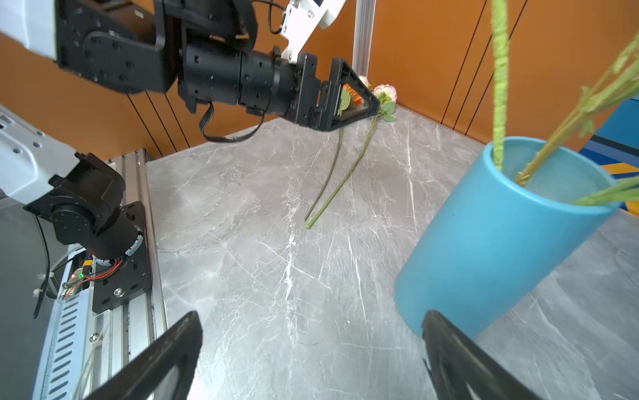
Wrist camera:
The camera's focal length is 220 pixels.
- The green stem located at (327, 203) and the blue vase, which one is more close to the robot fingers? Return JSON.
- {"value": "blue vase"}
